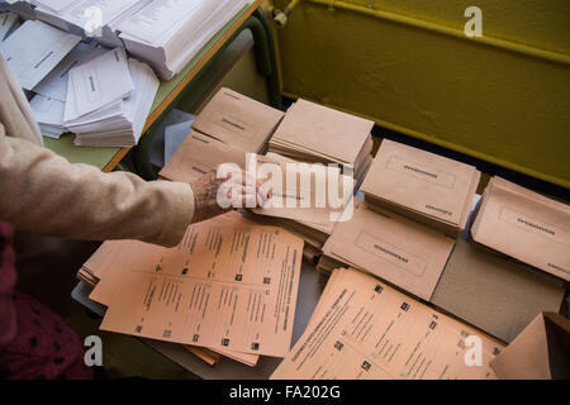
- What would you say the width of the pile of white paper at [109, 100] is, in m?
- About 0.160 m
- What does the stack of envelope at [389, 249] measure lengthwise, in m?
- About 0.162 m
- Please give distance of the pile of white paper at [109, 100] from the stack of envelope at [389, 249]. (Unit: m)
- About 0.486 m
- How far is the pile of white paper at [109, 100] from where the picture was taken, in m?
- About 0.747 m
